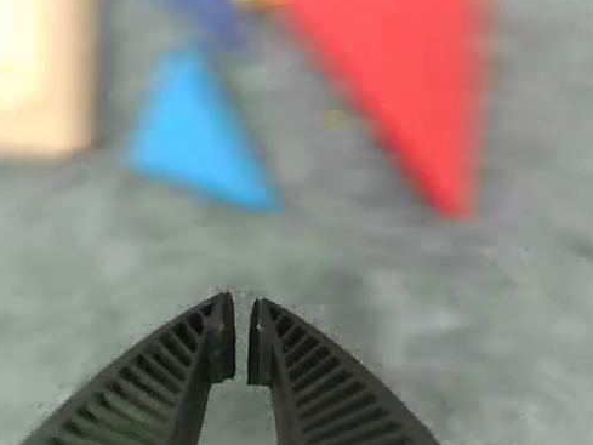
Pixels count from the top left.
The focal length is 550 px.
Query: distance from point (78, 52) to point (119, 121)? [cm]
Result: 1.9 centimetres
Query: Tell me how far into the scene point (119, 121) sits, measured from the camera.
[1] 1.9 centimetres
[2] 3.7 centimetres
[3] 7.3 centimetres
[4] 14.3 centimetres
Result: 4
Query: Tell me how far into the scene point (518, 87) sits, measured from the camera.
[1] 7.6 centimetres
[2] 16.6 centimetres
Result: 2
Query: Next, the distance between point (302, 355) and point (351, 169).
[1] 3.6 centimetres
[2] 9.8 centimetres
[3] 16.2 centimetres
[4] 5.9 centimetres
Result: 4
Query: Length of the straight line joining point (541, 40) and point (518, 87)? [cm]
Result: 1.8 centimetres
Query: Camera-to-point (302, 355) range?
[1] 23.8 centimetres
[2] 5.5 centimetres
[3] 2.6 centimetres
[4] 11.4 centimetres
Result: 4
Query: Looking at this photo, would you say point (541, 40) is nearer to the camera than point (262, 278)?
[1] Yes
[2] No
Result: 2
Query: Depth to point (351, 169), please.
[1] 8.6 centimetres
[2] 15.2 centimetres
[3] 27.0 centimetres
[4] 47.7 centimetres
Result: 2
